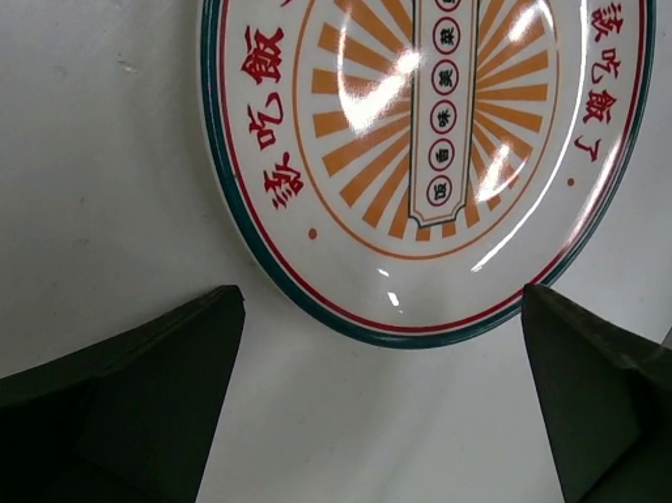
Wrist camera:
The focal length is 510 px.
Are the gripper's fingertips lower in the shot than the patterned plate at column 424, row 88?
Yes.
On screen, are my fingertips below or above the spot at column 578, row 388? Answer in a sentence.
The fingertips appear above the spot at column 578, row 388 in the photo.
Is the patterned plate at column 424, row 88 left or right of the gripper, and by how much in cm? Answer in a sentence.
Laterally, the patterned plate at column 424, row 88 lies away from the gripper tips by 1.4 cm to the right.
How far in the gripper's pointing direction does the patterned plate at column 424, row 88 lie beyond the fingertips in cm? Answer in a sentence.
The approach depth from the fingertips to the patterned plate at column 424, row 88 is about 5.7 cm.
